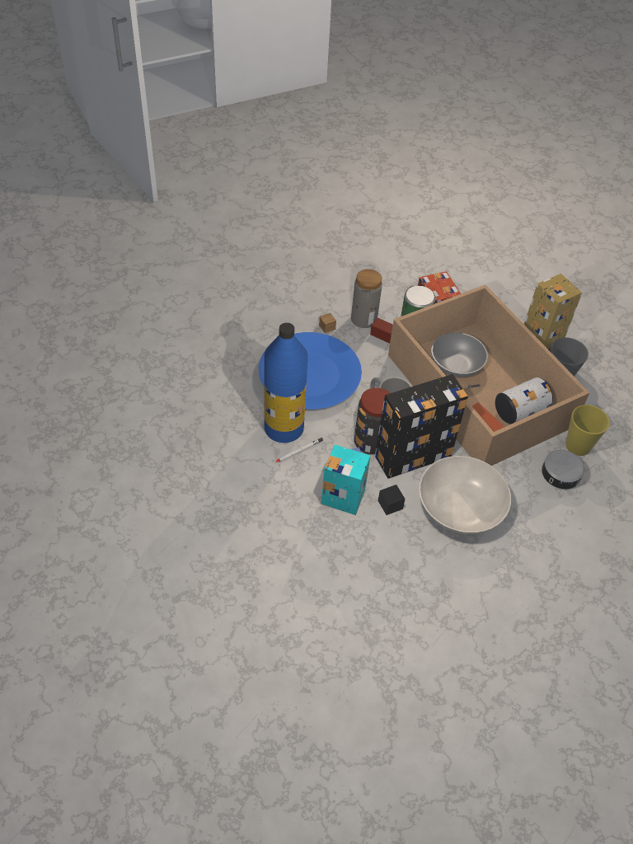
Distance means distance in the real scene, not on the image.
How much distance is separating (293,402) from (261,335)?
35.4 cm

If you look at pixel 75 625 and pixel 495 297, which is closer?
pixel 75 625

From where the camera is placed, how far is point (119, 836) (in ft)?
4.616

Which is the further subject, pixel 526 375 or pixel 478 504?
pixel 526 375

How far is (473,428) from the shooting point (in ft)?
6.097

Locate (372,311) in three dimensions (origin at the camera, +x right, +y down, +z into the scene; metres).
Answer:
(0.133, -0.265, 2.097)

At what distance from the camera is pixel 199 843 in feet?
4.614

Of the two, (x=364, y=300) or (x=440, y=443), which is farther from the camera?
(x=364, y=300)

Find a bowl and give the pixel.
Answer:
[465,494]

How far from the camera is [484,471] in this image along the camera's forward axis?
1.853 metres

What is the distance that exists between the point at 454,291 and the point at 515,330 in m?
0.236

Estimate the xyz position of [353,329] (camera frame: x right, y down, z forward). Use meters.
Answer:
(0.090, -0.227, 2.143)

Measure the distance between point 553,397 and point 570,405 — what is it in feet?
0.374

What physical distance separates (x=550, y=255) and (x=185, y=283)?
38.28 inches

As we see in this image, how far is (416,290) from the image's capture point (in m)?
2.078

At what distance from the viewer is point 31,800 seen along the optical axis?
1435 mm

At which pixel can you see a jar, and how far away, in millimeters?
(366,297), 2060 millimeters

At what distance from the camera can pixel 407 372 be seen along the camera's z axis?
6.678ft

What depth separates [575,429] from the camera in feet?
6.134
